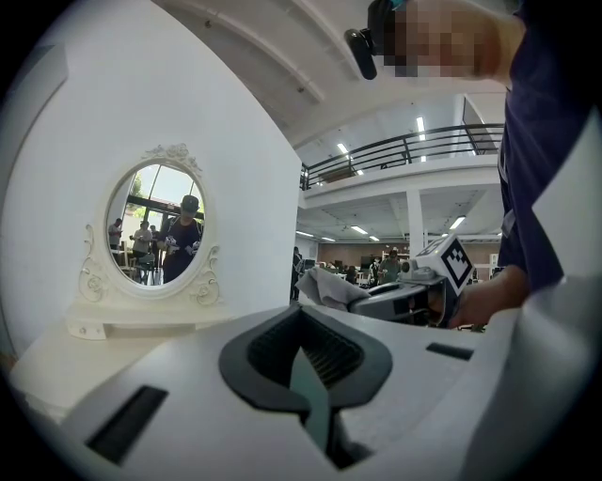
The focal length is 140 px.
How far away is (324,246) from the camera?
600.1cm

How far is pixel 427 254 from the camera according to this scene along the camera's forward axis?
0.540 ft

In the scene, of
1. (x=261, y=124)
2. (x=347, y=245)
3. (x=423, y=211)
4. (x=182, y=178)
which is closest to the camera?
(x=182, y=178)

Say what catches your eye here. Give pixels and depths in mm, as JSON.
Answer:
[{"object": "cloth", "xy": [324, 287], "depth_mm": 186}]

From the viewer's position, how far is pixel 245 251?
781mm

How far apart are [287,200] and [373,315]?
100.2 centimetres

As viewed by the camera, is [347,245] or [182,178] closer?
[182,178]

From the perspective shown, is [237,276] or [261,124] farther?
[261,124]

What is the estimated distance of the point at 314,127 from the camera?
381.2 cm

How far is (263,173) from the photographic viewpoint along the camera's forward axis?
2.903 ft

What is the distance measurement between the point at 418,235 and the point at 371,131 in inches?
154.61

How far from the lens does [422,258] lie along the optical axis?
0.557ft

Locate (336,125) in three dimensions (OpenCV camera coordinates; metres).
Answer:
(1.033, -3.306, 3.483)

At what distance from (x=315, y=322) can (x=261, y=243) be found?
2.724 ft

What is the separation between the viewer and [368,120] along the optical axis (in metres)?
3.37

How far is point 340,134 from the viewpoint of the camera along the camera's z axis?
411.3 cm

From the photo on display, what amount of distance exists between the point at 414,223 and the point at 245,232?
2.40 metres

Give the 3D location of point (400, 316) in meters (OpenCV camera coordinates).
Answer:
(0.130, 0.105, 0.150)
